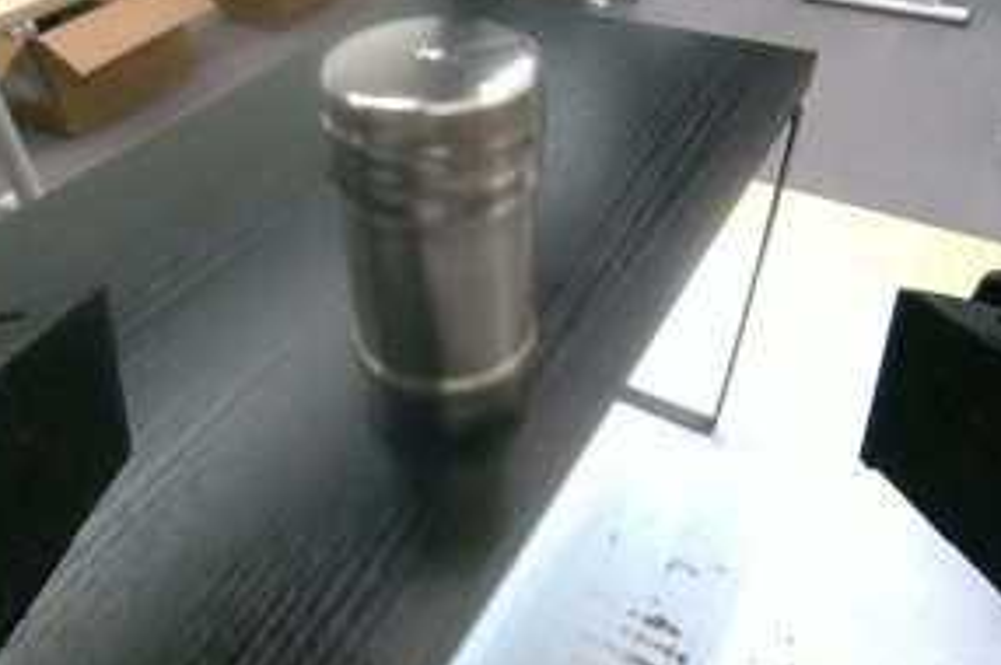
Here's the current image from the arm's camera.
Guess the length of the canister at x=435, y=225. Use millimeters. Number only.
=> 77
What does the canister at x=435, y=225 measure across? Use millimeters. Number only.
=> 35
